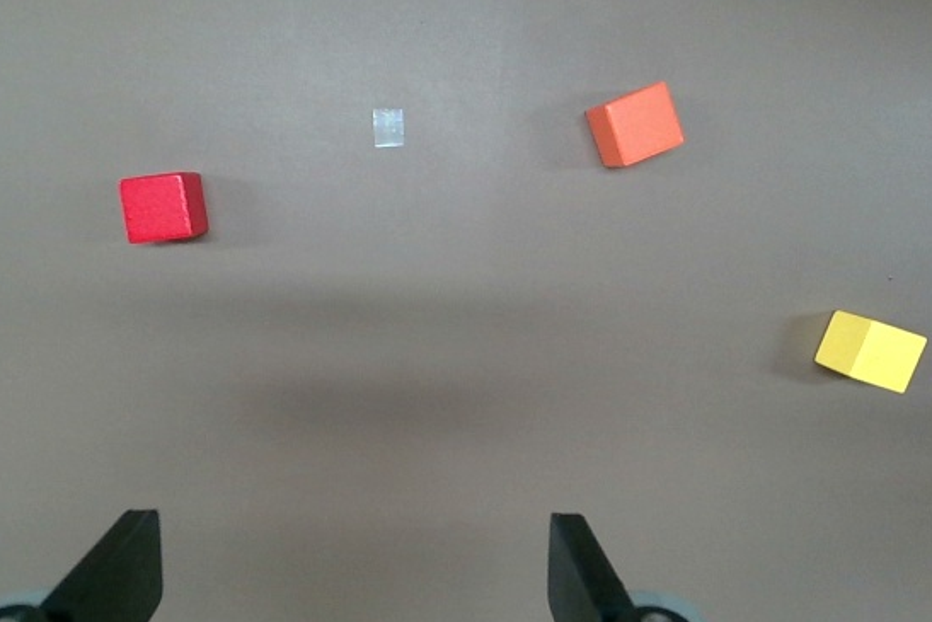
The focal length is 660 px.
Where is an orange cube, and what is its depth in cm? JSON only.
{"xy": [634, 126], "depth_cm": 49.6}
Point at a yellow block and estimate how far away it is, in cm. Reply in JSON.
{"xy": [873, 351], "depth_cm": 53.6}
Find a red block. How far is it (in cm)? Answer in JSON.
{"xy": [164, 210], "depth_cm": 49.4}
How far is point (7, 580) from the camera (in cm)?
58.3
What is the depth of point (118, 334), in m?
0.554
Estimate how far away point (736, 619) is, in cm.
61.5
